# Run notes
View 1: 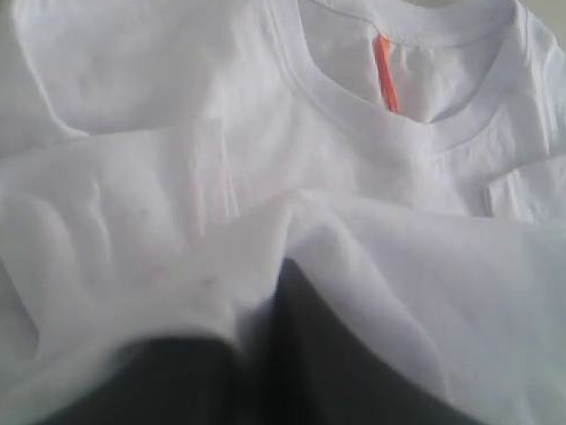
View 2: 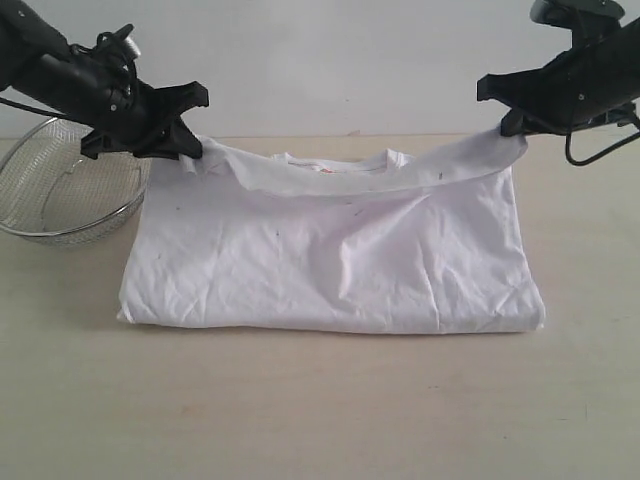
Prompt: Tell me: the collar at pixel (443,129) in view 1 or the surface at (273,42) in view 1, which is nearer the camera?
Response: the surface at (273,42) in view 1

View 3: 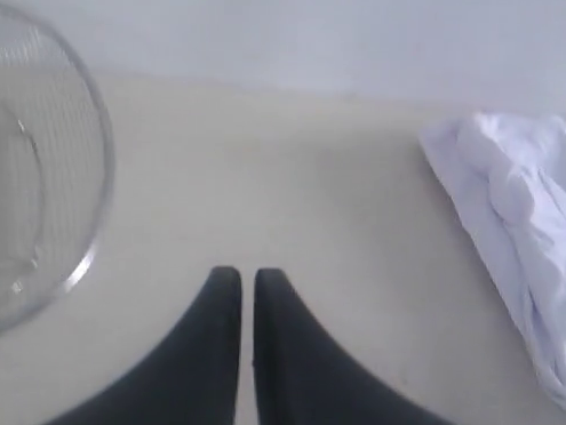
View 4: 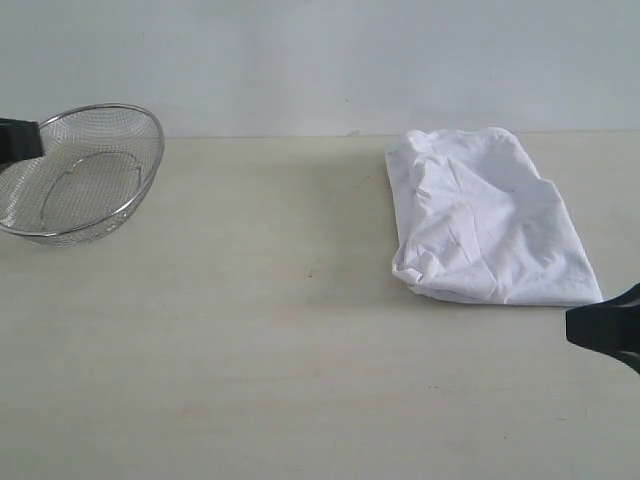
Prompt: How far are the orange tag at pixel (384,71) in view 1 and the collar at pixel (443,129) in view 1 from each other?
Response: approximately 4.7 cm

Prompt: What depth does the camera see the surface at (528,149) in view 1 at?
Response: approximately 35.6 cm

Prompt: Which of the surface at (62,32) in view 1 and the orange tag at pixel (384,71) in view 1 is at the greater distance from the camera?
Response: the orange tag at pixel (384,71) in view 1

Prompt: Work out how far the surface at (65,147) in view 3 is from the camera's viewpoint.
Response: approximately 46.6 cm

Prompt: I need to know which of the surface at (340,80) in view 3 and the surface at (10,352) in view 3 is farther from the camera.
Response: the surface at (340,80) in view 3

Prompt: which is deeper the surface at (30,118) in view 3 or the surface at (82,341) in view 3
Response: the surface at (30,118) in view 3

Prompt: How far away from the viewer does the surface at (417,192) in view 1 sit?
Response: approximately 30.3 cm

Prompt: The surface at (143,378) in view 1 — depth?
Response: approximately 7.7 cm

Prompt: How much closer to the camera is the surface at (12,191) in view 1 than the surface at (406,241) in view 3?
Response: 32.5 cm

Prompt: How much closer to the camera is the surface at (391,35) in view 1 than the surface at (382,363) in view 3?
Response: 10.9 cm

